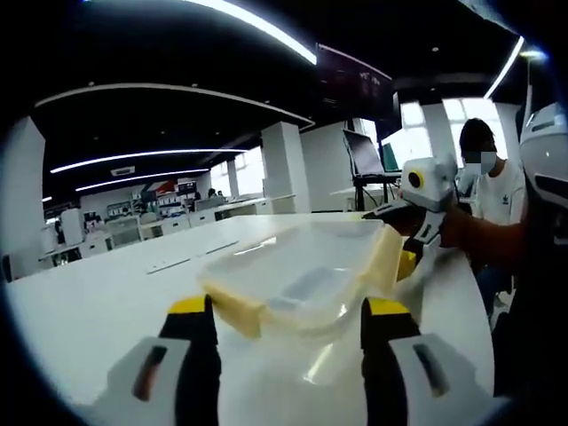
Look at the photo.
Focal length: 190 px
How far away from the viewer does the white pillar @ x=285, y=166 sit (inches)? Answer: 172.3 inches
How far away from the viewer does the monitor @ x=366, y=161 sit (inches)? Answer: 34.5 inches
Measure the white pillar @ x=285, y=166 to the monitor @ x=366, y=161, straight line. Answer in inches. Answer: 142.8 inches
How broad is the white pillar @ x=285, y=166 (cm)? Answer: 99.8 centimeters
